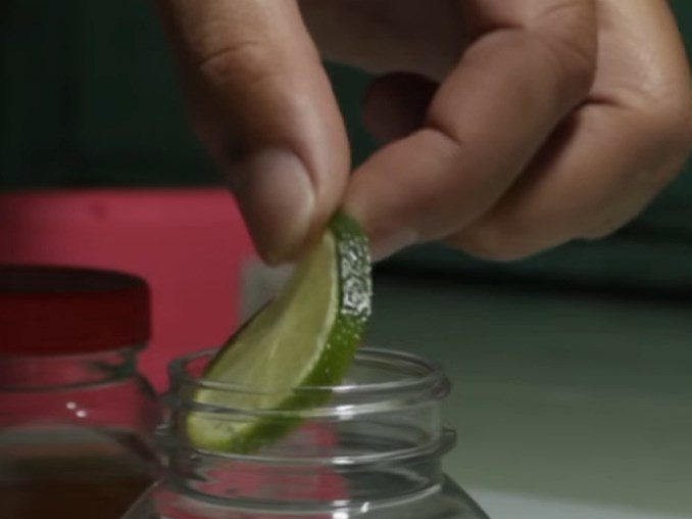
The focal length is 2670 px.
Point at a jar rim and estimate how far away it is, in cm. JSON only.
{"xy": [374, 389], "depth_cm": 44.5}
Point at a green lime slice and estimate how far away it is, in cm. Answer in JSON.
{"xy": [289, 347], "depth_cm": 45.2}
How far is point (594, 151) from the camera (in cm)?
58.5
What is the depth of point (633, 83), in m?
0.600
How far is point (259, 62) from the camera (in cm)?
45.8
